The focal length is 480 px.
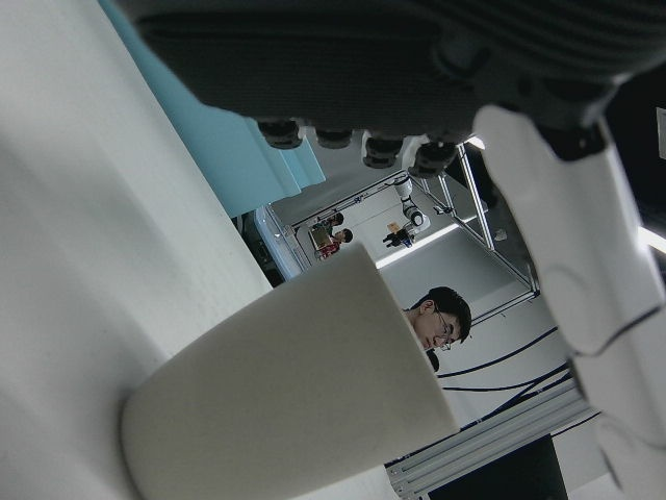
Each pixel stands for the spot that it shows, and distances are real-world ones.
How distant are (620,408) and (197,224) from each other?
362mm

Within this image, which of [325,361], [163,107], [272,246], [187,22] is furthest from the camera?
[272,246]

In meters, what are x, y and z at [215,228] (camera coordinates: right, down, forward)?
(-0.113, -0.018, 0.459)

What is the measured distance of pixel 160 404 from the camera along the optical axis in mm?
163

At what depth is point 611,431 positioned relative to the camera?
0.298 ft

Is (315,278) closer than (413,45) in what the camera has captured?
No

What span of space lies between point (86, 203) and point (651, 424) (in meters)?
0.233

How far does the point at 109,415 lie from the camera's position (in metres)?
0.170

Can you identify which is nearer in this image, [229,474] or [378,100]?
[378,100]

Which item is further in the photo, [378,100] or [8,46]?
[8,46]

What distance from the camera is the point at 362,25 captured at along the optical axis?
0.071 meters

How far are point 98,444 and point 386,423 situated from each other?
0.095 meters

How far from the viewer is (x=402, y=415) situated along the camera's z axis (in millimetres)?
144

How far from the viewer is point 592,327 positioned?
82 mm

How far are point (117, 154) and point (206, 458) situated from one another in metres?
0.216

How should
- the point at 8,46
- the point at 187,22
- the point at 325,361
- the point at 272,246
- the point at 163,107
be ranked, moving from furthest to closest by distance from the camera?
the point at 272,246, the point at 163,107, the point at 8,46, the point at 325,361, the point at 187,22

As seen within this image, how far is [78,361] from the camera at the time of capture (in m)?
0.167

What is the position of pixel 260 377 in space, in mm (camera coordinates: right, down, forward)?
(-23, 40, 150)

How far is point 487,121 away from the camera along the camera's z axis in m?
0.080

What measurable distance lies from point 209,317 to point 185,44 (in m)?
0.266

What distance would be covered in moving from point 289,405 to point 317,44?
107mm

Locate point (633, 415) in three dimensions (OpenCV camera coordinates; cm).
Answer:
(5.2, 2.9, 8.4)

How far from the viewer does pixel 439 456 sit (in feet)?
2.632
